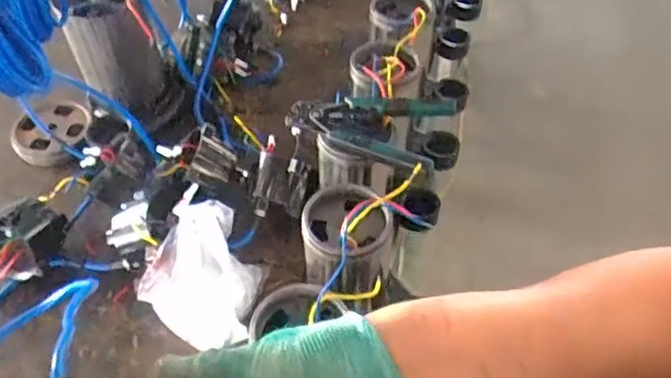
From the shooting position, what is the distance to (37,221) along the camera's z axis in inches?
28.58

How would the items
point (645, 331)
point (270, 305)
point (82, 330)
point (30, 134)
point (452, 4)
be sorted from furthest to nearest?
1. point (452, 4)
2. point (30, 134)
3. point (82, 330)
4. point (270, 305)
5. point (645, 331)

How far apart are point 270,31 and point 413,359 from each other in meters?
0.787

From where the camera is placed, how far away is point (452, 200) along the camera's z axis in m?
1.850

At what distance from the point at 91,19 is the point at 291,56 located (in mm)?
335

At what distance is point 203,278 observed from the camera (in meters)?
0.671

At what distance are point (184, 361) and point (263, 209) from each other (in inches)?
15.88

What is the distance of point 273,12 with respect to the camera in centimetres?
111.3

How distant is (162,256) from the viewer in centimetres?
67.5

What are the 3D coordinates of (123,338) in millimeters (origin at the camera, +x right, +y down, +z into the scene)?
(-246, 173, 682)

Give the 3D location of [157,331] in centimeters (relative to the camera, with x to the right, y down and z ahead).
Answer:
(-21.4, 17.1, 70.7)

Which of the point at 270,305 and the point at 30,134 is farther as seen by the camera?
the point at 30,134

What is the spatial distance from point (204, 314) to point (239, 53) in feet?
1.499

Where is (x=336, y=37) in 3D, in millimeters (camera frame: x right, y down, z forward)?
(2, -268, 1039)

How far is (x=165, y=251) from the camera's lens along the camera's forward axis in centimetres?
67.6

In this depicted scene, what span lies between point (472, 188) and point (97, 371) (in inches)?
56.13

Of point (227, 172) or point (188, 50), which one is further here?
point (188, 50)

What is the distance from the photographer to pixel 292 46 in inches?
39.56

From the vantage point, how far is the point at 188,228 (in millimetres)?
660

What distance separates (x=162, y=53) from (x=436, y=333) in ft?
2.247

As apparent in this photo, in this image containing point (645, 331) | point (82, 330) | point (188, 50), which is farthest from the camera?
point (188, 50)

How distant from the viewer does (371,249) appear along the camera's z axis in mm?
551

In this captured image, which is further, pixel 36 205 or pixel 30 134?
pixel 30 134
